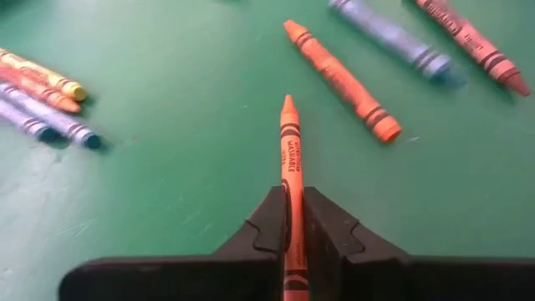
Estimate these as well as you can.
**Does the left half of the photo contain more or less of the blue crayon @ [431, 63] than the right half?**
Less

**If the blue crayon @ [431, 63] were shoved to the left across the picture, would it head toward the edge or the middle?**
The middle

